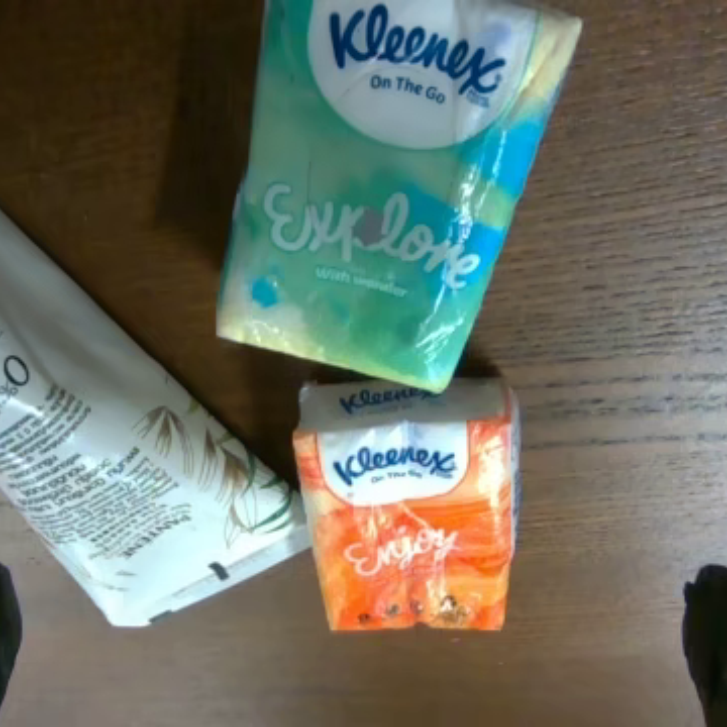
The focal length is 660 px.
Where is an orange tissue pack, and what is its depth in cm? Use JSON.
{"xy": [406, 501], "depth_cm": 16.6}
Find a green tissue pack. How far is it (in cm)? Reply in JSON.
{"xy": [398, 192], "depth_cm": 11.7}
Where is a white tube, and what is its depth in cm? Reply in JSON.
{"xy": [7, 346], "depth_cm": 13.2}
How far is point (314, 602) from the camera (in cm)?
22.6
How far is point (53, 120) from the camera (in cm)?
14.6
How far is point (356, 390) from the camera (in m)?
0.169
